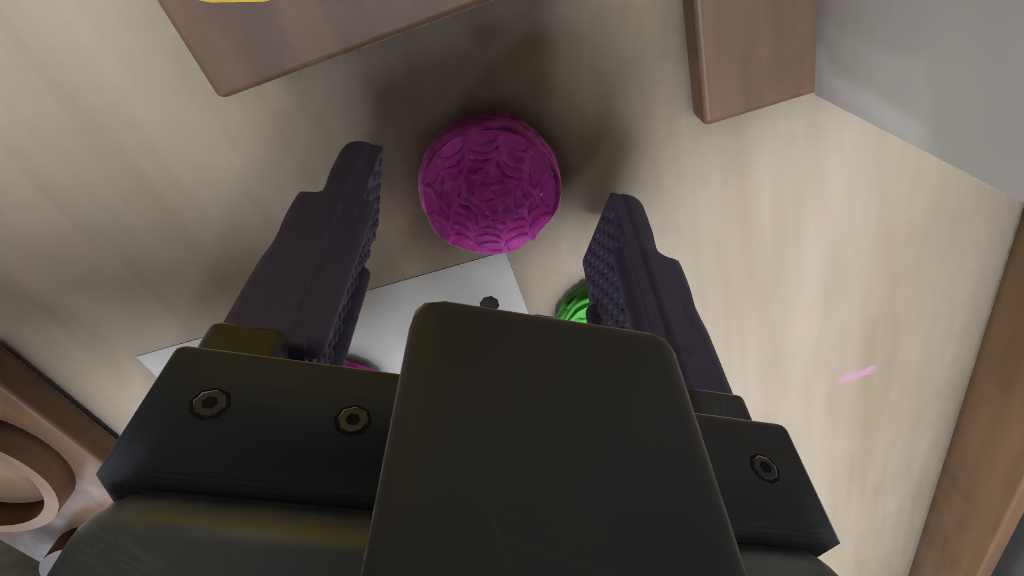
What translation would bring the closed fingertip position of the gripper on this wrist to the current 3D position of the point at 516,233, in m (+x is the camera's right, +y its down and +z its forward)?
(0.008, 0.006, 0.019)

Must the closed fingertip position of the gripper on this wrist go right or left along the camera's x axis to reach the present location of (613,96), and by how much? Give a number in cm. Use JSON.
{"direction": "right", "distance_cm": 3.9}

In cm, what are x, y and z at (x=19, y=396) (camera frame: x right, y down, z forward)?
(-20.9, 4.6, 21.4)

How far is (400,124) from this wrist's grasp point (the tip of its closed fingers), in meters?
0.043

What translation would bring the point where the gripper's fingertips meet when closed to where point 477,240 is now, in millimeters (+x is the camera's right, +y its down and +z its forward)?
(-6, 8, 20)

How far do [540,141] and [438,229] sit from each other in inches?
1.79

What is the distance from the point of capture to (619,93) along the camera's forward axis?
163 mm

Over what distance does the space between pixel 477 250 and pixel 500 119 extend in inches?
1.78

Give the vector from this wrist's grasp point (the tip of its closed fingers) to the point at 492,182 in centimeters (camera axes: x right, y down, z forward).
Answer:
(0.0, -1.0, 0.8)

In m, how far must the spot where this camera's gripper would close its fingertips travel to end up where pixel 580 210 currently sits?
0.044

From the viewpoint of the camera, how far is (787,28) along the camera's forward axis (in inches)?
5.60

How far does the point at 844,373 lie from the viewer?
241mm

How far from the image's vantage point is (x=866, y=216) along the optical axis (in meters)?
0.192

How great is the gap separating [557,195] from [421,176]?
0.045 meters

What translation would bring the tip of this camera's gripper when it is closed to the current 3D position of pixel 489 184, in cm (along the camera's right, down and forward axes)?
(-0.1, -0.9, 0.8)

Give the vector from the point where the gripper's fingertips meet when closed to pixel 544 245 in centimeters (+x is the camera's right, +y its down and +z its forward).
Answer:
(1.9, 0.8, 3.9)

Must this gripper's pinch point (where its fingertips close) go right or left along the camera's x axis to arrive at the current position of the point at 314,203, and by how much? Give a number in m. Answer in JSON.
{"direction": "left", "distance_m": 0.038}

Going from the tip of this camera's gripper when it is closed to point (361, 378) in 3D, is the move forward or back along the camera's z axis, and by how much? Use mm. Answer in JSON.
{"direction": "back", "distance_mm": 84}

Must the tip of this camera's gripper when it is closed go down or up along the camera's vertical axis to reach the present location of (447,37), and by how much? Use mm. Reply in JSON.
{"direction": "up", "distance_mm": 51}

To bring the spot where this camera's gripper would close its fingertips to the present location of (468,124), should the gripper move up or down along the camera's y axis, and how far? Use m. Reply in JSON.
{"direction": "up", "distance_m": 0.026}
